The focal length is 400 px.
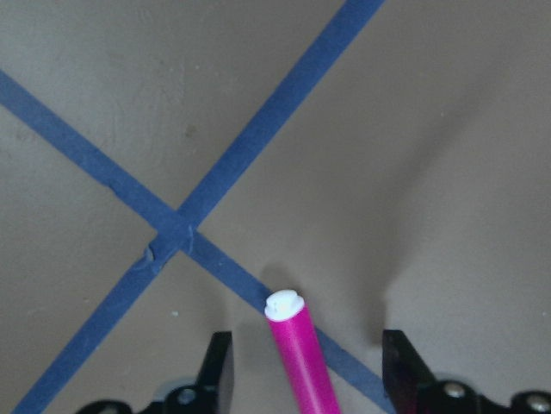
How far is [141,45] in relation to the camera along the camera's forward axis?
13.7 cm

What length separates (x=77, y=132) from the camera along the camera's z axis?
0.472 feet

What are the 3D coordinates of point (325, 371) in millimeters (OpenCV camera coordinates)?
(18, 61, 150)

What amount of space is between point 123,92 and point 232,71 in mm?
39

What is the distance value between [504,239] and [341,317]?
0.07 meters

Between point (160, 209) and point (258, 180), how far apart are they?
0.125 feet

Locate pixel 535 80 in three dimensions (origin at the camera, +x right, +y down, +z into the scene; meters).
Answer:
(0.088, -0.043, 0.136)

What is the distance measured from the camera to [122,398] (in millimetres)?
166

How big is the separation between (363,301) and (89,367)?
0.374 feet

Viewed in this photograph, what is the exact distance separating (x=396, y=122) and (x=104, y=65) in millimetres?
103

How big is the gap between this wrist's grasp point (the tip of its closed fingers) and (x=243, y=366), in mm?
26

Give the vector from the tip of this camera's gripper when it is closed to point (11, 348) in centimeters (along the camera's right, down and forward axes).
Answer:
(-12.0, 0.0, 0.3)

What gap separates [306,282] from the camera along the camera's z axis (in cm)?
15.3

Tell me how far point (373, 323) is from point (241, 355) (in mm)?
54

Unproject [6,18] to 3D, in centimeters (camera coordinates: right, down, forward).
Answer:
(-9.3, -6.5, 13.6)

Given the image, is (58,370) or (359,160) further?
(58,370)

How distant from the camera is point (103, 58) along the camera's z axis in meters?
0.14

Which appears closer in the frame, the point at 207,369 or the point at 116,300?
the point at 207,369

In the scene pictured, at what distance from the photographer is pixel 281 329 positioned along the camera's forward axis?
0.469ft

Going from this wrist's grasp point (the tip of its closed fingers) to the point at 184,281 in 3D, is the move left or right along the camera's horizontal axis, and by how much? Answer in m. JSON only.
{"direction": "left", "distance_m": 0.047}

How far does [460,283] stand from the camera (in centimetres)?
15.1

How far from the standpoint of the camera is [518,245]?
5.82 inches

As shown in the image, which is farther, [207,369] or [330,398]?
[330,398]

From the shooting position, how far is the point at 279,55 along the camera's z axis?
0.14 m

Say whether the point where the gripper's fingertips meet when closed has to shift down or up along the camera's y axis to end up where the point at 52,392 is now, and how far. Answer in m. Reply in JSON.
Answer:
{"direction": "down", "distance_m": 0.020}
